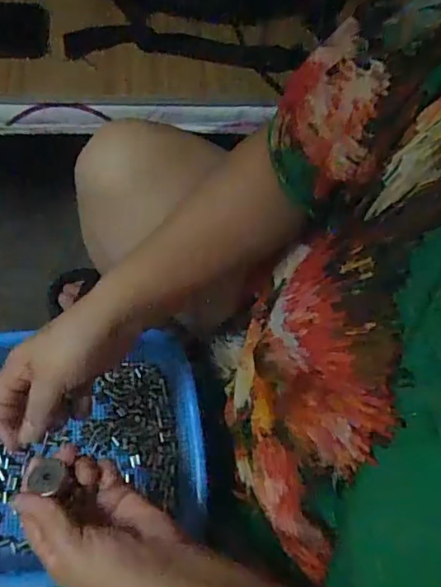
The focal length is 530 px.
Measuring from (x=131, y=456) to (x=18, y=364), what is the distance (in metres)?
0.187

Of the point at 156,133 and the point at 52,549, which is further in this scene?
the point at 156,133

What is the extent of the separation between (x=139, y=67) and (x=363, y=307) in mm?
423

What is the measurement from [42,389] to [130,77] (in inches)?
14.54

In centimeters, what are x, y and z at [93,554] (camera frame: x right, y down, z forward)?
(-8.5, 16.9, 35.7)

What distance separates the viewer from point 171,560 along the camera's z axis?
14.47 inches

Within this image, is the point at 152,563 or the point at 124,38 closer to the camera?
the point at 152,563

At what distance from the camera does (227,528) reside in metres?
0.500

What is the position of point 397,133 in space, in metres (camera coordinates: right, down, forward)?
(0.091, -0.085, 0.288)

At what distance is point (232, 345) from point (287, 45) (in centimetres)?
34.5

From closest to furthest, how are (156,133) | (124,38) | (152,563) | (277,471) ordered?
(152,563)
(277,471)
(156,133)
(124,38)

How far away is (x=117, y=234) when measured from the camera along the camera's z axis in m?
0.489

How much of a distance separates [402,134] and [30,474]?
33.8 cm

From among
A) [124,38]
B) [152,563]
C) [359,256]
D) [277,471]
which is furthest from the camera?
[124,38]

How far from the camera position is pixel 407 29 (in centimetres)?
27.8

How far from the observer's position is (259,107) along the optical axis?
0.581 meters

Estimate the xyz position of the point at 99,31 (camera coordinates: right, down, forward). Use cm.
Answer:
(-13.5, -29.2, 54.9)

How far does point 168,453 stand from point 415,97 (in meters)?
0.401

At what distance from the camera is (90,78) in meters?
0.576

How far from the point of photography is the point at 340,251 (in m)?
0.297

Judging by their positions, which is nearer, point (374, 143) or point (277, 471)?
point (374, 143)

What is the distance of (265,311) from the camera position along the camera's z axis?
0.493 metres

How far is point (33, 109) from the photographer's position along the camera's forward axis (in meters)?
0.537
